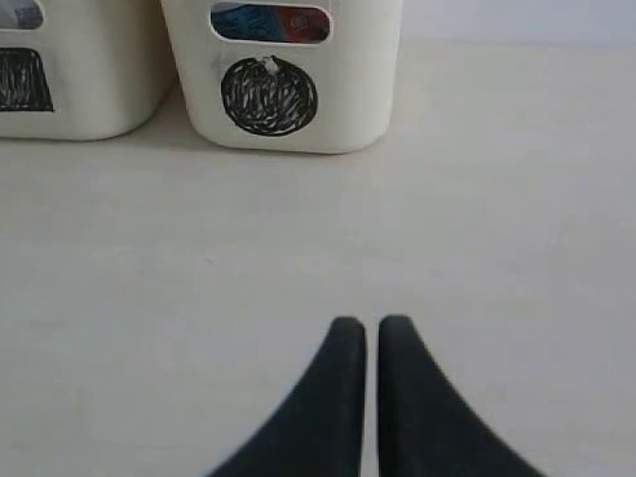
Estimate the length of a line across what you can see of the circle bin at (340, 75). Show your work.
Real span ≈ 15.5 cm
Edge pixels: (175, 53), (399, 24)
Apparent span = √((399 - 175)² + (53 - 24)²) = 226 px
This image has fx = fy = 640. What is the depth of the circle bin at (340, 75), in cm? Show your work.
Distance = focal length × real span / apparent span = 640 × 15.5 / 226 = 43.9 cm
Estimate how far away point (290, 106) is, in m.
0.446
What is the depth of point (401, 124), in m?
0.516
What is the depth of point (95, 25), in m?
0.429
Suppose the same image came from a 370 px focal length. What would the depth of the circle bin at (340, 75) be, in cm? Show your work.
Distance = focal length × real span / apparent span = 370 × 15.5 / 226 = 25.4 cm
